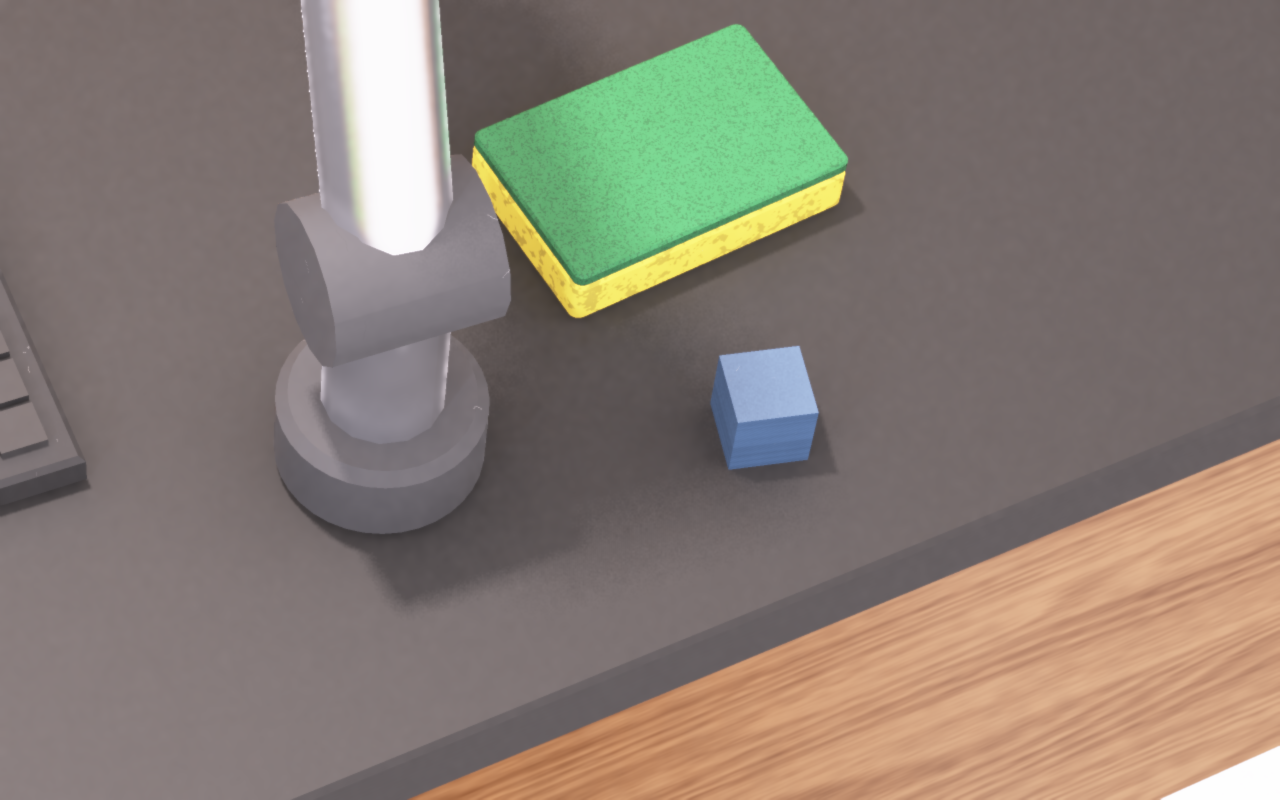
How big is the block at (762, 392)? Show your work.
Real span ≈ 3.8 cm
Edges: (757, 351), (771, 463)
Apparent span = √((771 − 757)² + (463 − 351)²) = 113 px
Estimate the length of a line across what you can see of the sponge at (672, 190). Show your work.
Real span ≈ 7.7 cm
Edges: (620, 72), (704, 262)
Apparent span = √((704 − 620)² + (262 − 72)²) = 208 px
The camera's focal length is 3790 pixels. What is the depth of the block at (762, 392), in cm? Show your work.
Depth = focal length × real span / apparent span = 3790 × 3.8 / 113 = 127.5 cm
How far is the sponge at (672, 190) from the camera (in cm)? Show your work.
Depth = focal length × real span / apparent span = 3790 × 7.7 / 208 = 140.3 cm
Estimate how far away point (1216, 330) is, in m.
1.331
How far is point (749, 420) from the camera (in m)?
1.256
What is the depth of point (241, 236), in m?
1.314
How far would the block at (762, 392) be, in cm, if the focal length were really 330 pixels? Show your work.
Depth = focal length × real span / apparent span = 330 × 3.8 / 113 = 11.1 cm
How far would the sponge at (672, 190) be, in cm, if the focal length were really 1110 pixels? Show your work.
Depth = focal length × real span / apparent span = 1110 × 7.7 / 208 = 41.1 cm
